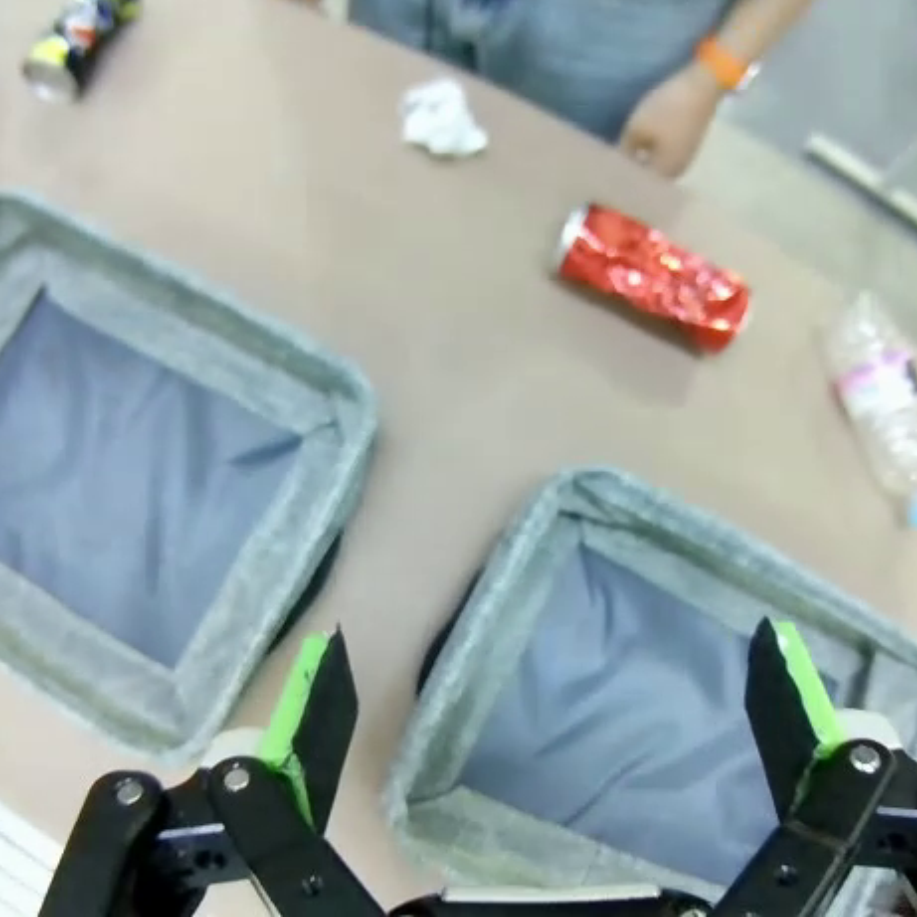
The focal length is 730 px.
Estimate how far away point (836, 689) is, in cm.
42.4
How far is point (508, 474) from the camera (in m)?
0.436
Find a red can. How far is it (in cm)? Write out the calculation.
Location: (609, 251)
Edge pixels: (563, 230), (744, 322)
Size in the image = √((744 - 563)² + (322 - 230)²) = 203 px
Real size ≈ 12.8 cm
Depth = focal length · real size / size in the image = 730 · 12.8 / 203 = 46.0 cm
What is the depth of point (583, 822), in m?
0.387
